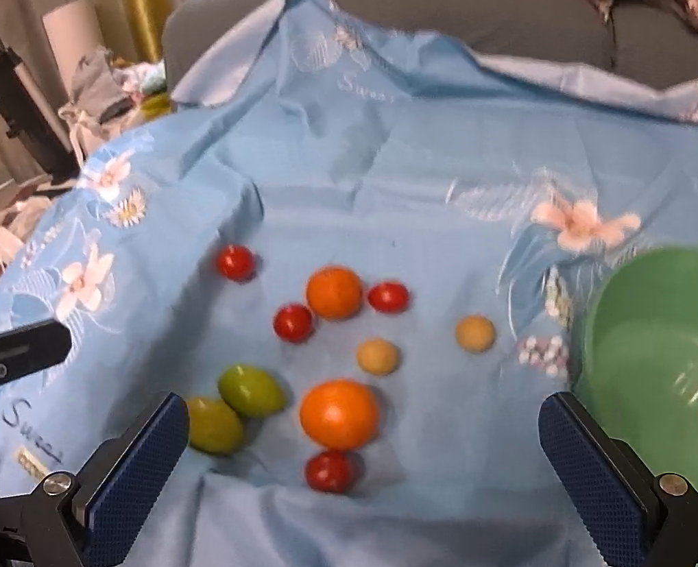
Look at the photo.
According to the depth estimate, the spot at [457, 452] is 23 cm from the camera.
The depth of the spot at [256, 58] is 60 cm.
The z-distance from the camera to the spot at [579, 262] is 29 cm.
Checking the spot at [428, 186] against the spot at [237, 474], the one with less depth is the spot at [237, 474].
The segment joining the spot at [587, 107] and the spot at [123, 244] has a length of 63 cm.
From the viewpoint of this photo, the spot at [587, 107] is 50 cm away.
